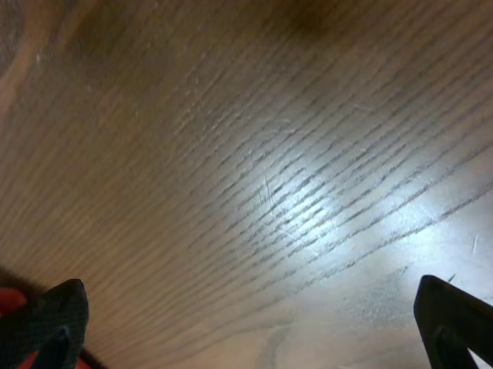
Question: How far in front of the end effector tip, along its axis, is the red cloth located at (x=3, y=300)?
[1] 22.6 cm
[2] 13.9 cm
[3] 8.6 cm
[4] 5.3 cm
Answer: 3

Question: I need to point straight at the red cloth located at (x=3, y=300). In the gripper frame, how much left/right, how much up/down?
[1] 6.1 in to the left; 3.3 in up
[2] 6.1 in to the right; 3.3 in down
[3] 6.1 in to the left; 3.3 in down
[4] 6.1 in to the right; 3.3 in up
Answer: 3

